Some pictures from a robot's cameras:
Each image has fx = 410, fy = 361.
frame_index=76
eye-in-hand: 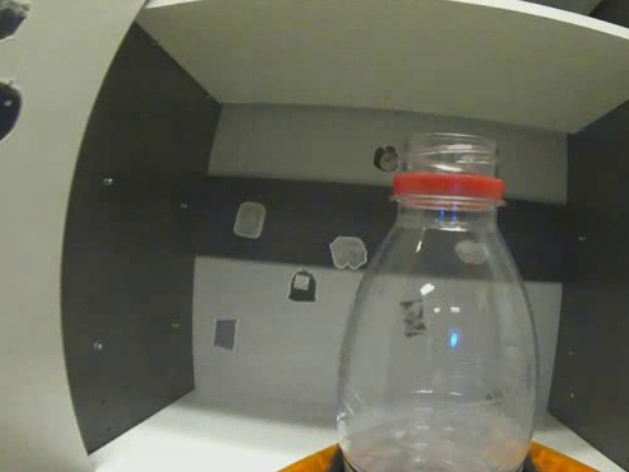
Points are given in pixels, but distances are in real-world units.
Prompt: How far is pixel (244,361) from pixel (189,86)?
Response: Roughly 396 mm.

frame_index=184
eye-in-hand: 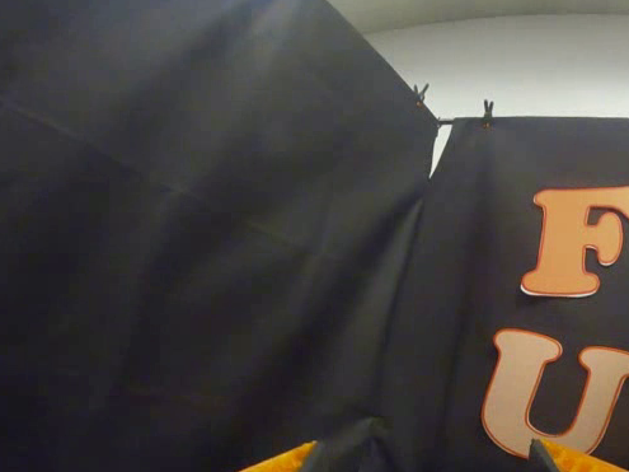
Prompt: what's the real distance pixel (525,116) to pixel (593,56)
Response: Roughly 703 mm.

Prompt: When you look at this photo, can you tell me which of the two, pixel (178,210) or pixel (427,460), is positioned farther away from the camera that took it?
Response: Pixel (427,460).

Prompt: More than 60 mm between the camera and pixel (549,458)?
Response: Yes.

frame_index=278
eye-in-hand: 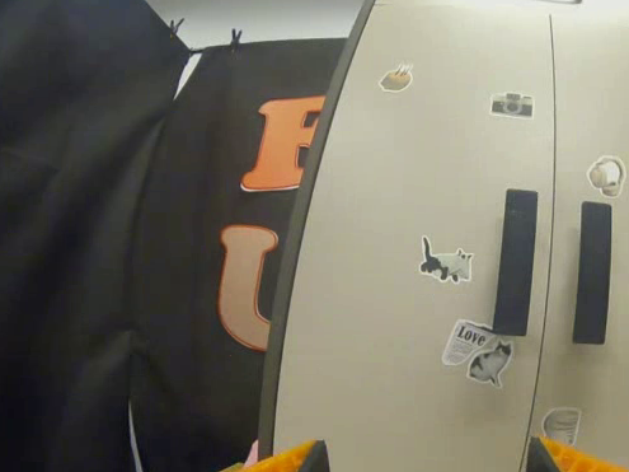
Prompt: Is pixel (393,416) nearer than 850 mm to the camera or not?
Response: Yes.

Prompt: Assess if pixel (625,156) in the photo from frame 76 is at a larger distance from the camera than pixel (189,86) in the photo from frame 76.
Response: No.

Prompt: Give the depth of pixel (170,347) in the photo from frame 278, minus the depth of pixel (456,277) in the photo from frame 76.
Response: 893 mm.

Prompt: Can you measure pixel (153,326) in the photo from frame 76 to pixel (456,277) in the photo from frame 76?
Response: Roughly 413 mm.

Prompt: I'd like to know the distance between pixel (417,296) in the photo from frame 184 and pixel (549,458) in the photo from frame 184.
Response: Roughly 859 mm.

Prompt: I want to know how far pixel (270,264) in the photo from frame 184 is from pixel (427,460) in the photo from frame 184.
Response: Roughly 644 mm.

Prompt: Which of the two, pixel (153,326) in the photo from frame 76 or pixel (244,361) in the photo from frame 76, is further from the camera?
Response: Pixel (244,361) in the photo from frame 76.

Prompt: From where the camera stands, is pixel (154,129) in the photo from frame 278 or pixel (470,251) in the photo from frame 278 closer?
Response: Pixel (470,251) in the photo from frame 278.

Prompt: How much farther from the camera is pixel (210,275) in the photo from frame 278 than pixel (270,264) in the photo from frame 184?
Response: 271 mm.

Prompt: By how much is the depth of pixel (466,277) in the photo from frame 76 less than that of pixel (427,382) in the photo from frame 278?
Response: 255 mm.

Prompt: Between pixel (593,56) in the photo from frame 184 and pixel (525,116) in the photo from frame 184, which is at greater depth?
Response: Pixel (593,56) in the photo from frame 184.

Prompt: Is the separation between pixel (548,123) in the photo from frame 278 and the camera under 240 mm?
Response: No.

